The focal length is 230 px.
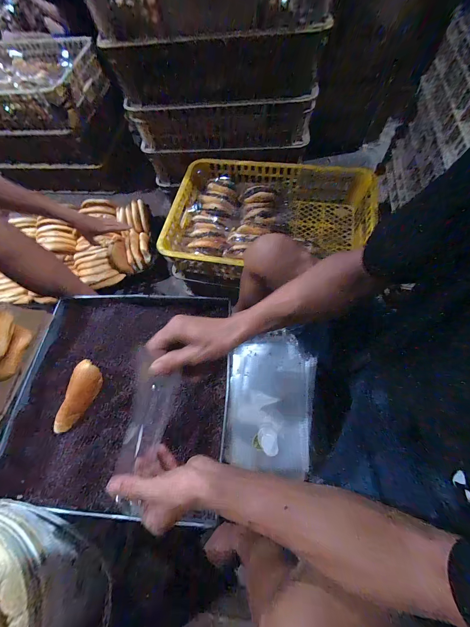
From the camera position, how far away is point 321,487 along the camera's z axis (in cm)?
28.3

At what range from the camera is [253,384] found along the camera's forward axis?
503 millimetres

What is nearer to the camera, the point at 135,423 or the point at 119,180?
the point at 135,423

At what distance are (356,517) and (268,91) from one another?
94.6cm

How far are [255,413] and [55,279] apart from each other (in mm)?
660

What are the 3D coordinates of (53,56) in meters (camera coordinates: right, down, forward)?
(-0.823, -1.167, 1.059)

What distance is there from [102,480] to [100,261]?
2.307 feet

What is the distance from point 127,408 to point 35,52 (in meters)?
1.695

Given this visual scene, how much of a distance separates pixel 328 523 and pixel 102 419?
432mm

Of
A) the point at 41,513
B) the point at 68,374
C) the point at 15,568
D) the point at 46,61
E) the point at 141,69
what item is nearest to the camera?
the point at 15,568

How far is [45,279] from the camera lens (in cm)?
65.3

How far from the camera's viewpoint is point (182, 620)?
17.21 inches

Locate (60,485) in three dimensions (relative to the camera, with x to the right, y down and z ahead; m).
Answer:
(-0.325, 0.320, 0.434)

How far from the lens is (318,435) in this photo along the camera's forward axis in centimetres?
45.1

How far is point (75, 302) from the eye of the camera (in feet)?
1.944

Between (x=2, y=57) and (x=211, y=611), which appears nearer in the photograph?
(x=211, y=611)

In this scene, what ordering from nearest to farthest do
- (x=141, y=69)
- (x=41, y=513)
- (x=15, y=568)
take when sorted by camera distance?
(x=15, y=568), (x=41, y=513), (x=141, y=69)

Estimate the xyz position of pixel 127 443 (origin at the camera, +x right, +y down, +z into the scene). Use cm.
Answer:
(-21.2, 25.6, 45.8)

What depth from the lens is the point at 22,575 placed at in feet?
1.121

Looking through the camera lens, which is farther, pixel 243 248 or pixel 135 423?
pixel 243 248

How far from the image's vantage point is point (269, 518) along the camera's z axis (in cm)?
25.7

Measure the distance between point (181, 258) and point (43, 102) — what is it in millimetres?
890

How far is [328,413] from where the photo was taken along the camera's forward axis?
0.461 metres
